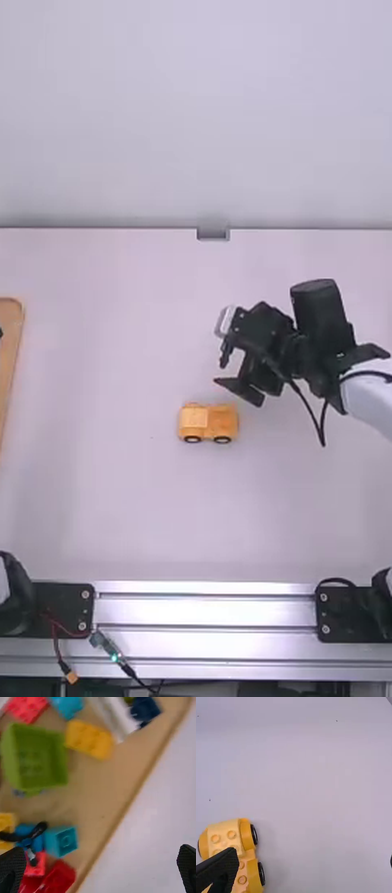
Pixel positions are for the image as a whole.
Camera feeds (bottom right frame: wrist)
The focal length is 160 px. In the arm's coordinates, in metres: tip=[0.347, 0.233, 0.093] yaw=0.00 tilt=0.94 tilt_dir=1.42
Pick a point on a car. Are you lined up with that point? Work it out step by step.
Car: pixel (226, 836)
Going straight down, the gripper lands at: (294, 868)
Error right in the image ≈ -0.079 m
Error up in the image ≈ 0.029 m
Image right, in the arm's axes = (cos(yaw), sin(yaw)) = (cos(0.00), sin(0.00)) = (1.000, 0.000)
Image up, in the arm's axes = (-sin(yaw), cos(yaw)) = (0.000, 1.000)
Move = error right × image right + error up × image up = -0.079 × (1.000, 0.000) + 0.029 × (0.000, 1.000) = (-0.079, 0.029) m
Goal = tip + move = (0.347, 0.233) + (-0.079, 0.029) = (0.268, 0.262) m
Distance to move = √((-0.079)² + 0.029²) = 0.084 m
Lined up (within 0.02 m)? 0.084 ≥ 0.02, so no
